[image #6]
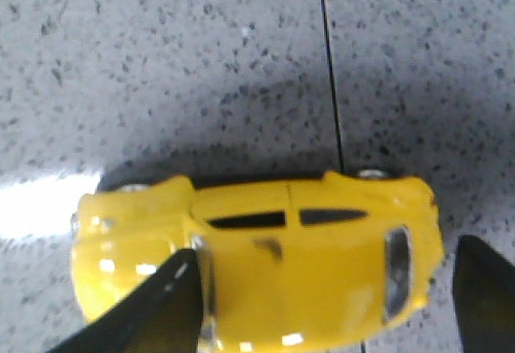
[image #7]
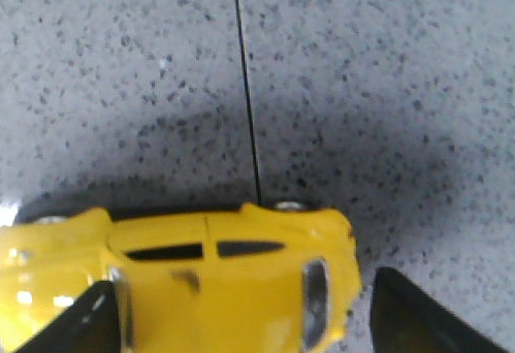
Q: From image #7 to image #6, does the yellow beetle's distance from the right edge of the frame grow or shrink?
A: shrink
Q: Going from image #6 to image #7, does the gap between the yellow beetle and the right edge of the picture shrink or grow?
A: grow
